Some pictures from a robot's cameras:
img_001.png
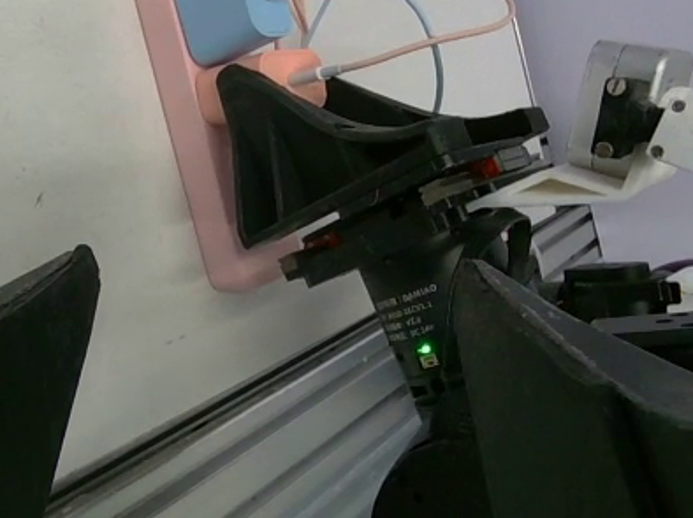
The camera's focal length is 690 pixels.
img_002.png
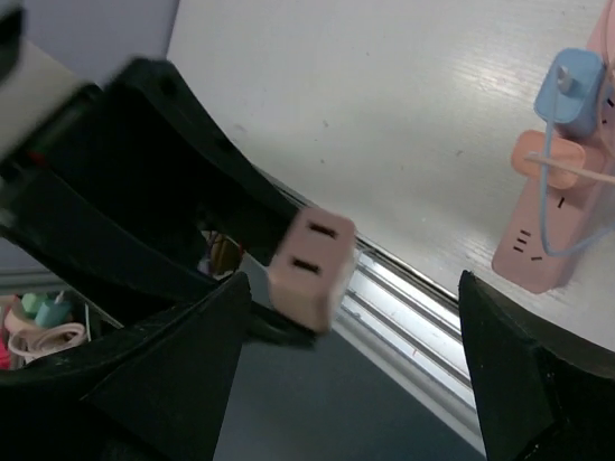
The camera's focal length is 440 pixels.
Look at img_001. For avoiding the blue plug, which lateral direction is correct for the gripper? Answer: Right
